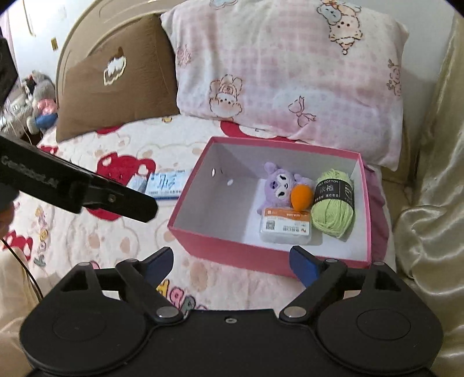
1. Of the orange ball at column 302, row 197 and the pink pillow at column 290, row 72, which sits deeper in the scene?
That would be the pink pillow.
2. Would a 4 centimetres slot accommodate the small pack at column 286, row 229 widthwise?
No.
3. Ranking the purple plush at column 278, row 181 and the box at column 232, row 246 by distance from the camera, which comes out farther?
I think the purple plush.
